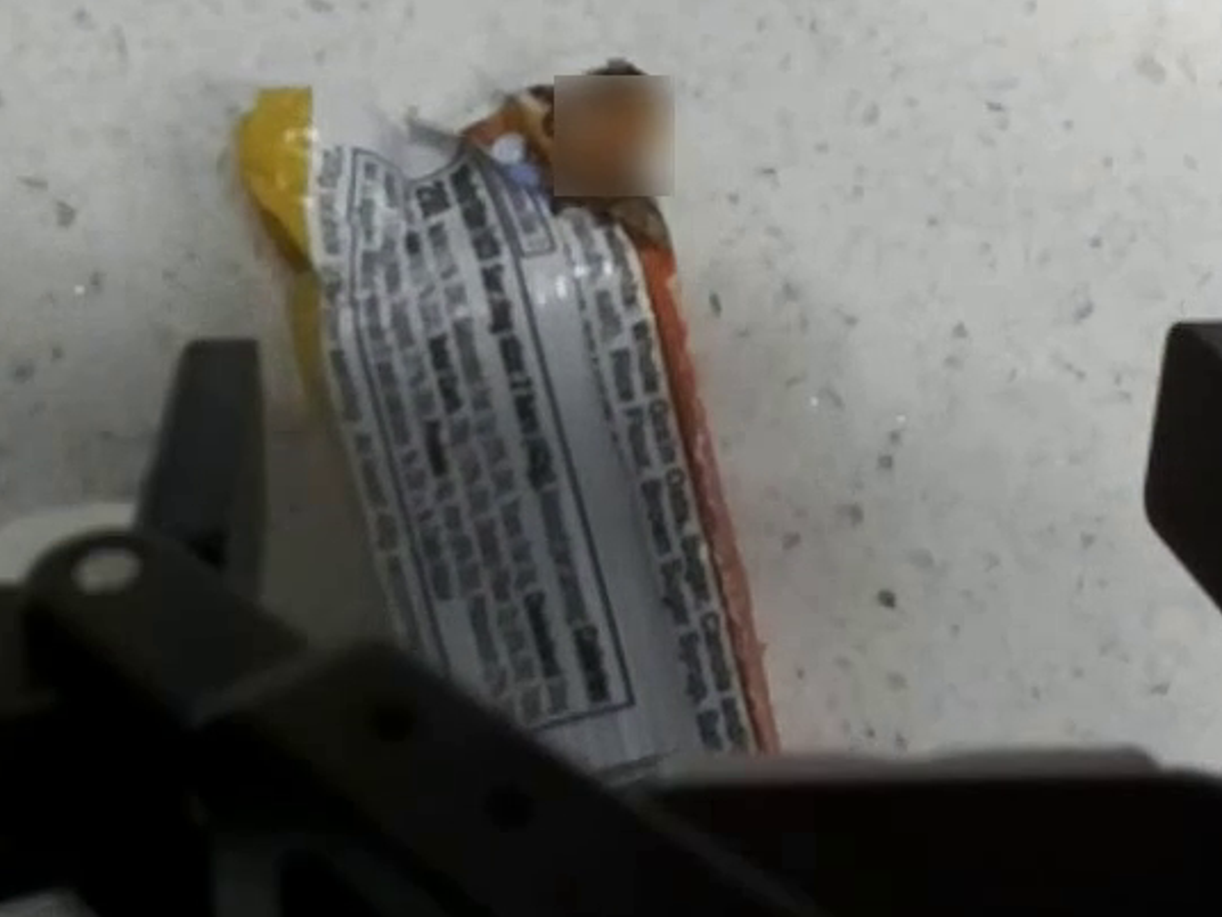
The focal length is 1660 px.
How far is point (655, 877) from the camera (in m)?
0.077
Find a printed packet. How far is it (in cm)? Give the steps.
Pixel: (516, 436)
Endpoints: (343, 449), (696, 390)
Apparent size = √((696 − 343)² + (449 − 390)²) = 358 px
Physical size ≈ 3.8 cm
Depth = focal length × physical size ÷ apparent size = 1660 × 3.8 ÷ 358 = 17.6 cm
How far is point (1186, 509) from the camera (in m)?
0.154
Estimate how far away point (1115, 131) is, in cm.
20.3
